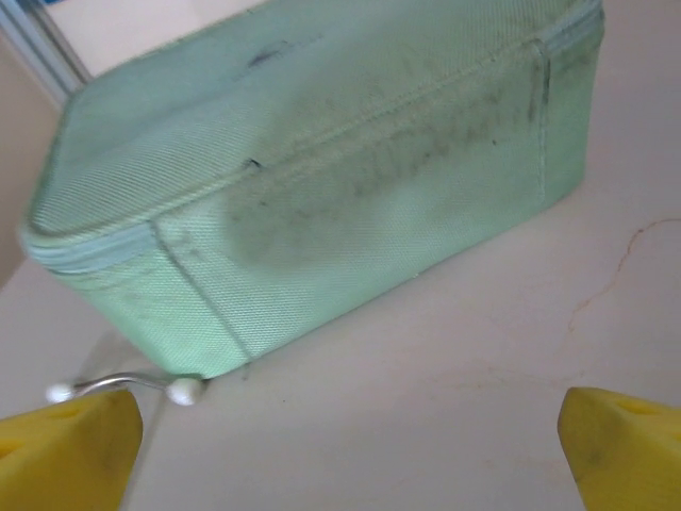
1. Quick one: depth of the surface at (280, 127)? Roughly is fine.
~15 cm
2. Would the surface at (530, 451) be more than 9 cm from the camera in this shot? Answer yes or no.
yes
3. What's the distance from my viewpoint to the surface at (99, 404)? Roughly is fine.
~8 cm
